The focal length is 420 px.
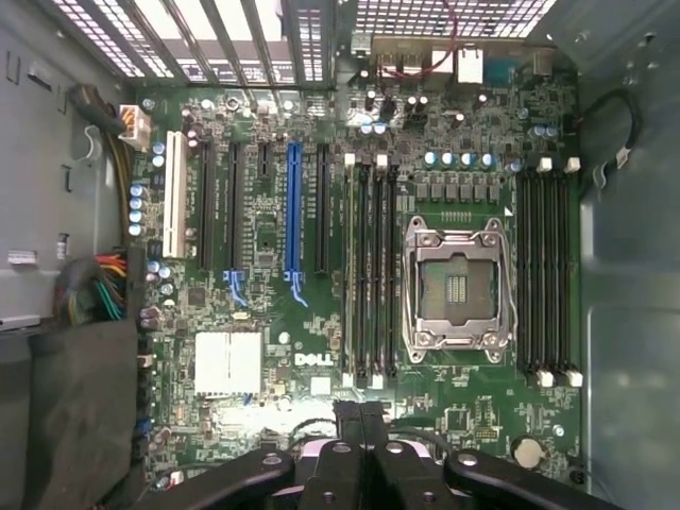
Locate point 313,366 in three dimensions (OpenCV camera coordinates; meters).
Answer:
(-0.018, 0.074, 0.292)

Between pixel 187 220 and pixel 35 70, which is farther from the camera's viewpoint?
pixel 187 220

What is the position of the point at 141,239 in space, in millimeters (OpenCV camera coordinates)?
(-139, -14, 293)

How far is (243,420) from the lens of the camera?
0.290 metres

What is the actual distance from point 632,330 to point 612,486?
10.3 cm

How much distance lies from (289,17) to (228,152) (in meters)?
0.103

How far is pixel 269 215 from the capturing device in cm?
29.6

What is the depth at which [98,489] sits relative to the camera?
8.84 inches

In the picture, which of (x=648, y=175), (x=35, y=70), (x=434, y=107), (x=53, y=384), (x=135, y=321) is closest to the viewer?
(x=53, y=384)

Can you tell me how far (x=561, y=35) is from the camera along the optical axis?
0.250 meters

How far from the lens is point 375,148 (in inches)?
11.82

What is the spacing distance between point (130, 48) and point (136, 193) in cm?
9.1

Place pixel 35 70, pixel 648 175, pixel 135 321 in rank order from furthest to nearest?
pixel 135 321 > pixel 648 175 > pixel 35 70

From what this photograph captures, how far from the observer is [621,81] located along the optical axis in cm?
25.7

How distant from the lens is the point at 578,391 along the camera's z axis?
0.297 metres

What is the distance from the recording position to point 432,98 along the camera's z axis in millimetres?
303

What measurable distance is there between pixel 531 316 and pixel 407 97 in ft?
0.592

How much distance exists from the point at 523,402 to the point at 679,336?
110mm

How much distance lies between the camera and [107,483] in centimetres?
23.4

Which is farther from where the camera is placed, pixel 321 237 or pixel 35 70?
pixel 321 237

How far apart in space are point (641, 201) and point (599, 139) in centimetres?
5.9

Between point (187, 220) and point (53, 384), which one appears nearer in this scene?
point (53, 384)

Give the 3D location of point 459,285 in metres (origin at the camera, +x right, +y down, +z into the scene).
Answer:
(0.085, 0.018, 0.295)
